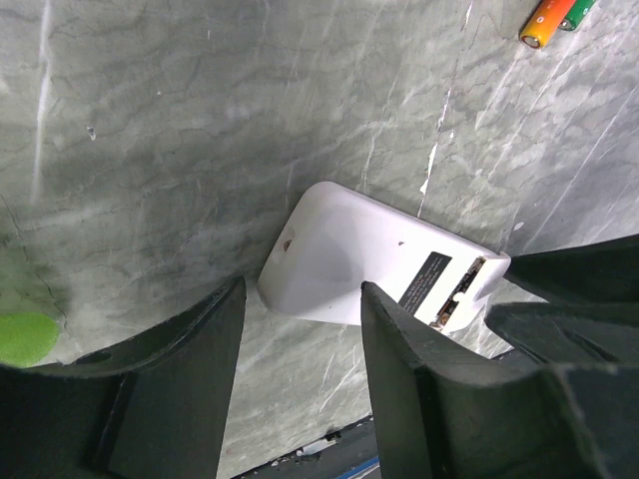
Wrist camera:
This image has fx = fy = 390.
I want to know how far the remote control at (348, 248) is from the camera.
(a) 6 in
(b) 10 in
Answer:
(a) 6 in
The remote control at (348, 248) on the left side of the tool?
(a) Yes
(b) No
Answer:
(b) No
